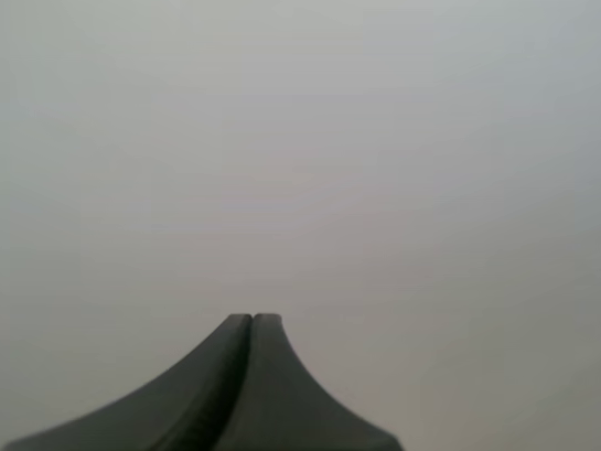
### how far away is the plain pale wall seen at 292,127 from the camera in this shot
about 389 millimetres

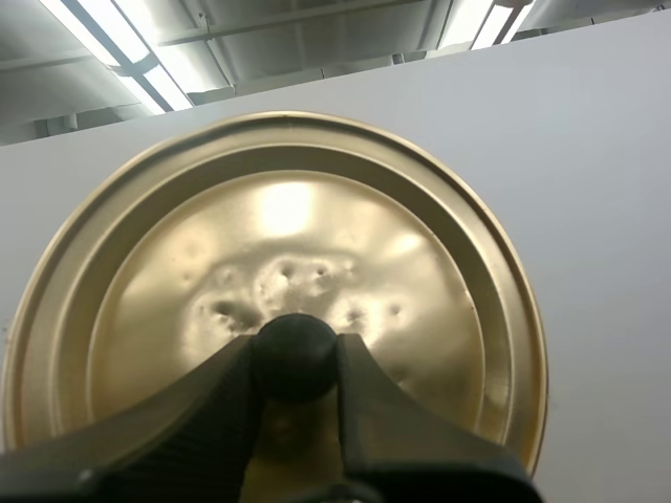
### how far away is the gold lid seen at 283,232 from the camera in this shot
about 156 millimetres

